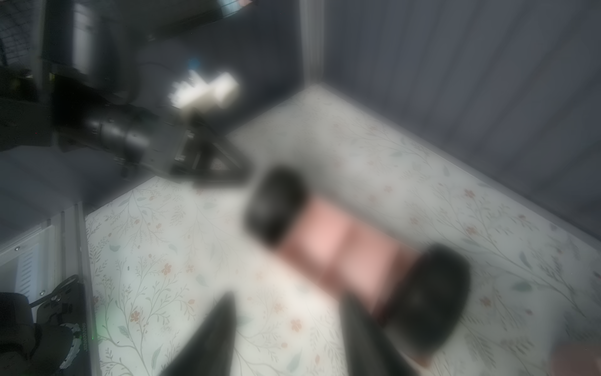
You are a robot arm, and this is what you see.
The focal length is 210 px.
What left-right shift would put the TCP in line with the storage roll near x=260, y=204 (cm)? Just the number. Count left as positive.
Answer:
4.5
